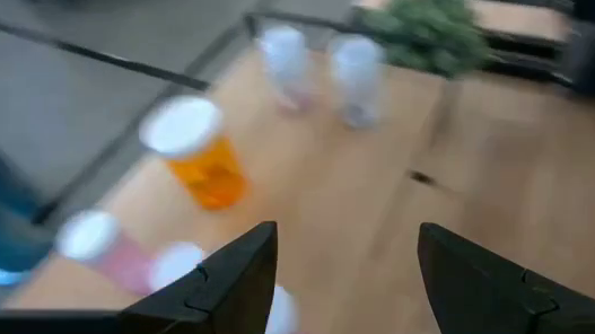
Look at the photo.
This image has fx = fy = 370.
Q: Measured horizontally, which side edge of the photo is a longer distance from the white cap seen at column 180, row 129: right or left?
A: right
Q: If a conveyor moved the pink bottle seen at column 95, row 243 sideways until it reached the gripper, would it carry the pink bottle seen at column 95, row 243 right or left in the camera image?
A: right
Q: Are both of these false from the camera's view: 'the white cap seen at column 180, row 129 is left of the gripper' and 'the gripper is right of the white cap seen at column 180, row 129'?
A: no
